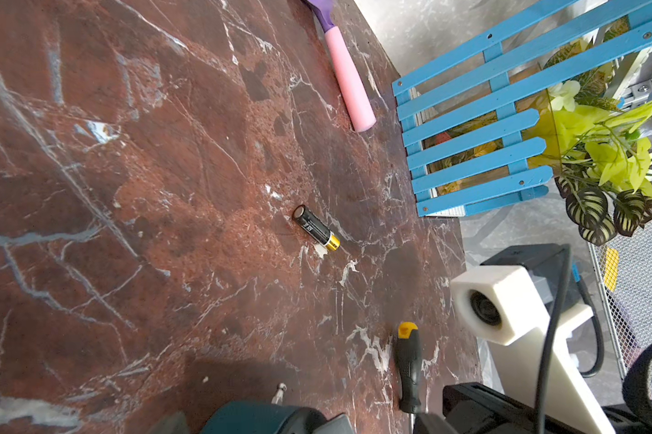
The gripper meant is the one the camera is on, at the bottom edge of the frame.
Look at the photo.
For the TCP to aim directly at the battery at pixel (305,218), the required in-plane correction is 0.5 centimetres right and 0.5 centimetres up.
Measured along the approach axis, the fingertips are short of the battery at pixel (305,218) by 16.3 centimetres.
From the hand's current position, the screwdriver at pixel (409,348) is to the right.
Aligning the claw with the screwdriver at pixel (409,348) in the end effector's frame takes 11.8 centimetres right and 14.4 centimetres down.
